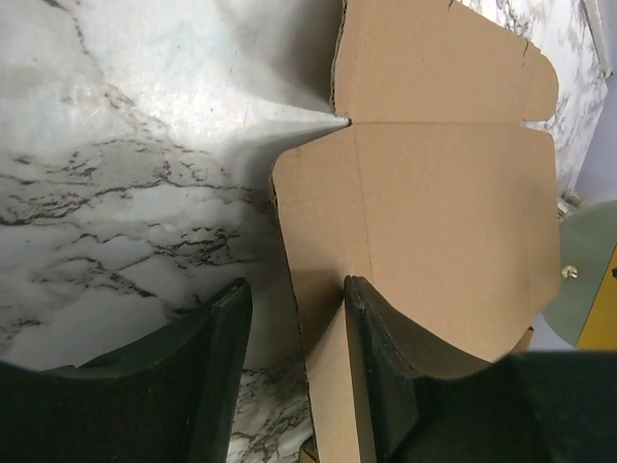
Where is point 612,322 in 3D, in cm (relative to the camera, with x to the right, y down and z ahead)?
(40.5, 12.1, 52.4)

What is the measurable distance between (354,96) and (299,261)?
7.2 centimetres

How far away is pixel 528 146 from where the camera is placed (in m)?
0.341

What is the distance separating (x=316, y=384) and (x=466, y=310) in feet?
0.470

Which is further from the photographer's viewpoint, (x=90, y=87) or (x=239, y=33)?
(x=239, y=33)

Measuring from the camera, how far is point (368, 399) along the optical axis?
84 millimetres

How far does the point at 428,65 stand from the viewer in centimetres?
20.0

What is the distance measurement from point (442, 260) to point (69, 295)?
0.622ft

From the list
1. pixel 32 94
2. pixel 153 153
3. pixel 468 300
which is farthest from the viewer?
pixel 468 300

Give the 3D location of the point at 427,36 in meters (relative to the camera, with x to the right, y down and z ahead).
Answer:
(0.057, -0.093, 0.191)

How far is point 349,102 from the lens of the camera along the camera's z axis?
0.163 metres

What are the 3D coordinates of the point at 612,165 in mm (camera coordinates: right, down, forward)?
(555, -120, 720)

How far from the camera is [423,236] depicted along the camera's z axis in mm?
216

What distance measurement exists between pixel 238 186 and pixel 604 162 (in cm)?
82.6

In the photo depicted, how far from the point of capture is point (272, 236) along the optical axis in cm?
15.6

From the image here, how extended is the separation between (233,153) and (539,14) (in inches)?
11.91

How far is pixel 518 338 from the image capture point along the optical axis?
33.5cm

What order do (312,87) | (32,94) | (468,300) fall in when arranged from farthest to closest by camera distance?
(468,300), (312,87), (32,94)

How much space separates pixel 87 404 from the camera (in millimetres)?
46

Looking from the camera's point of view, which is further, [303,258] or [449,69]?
[449,69]

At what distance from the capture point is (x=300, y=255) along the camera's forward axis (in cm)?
14.7

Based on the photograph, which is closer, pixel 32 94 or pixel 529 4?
pixel 32 94
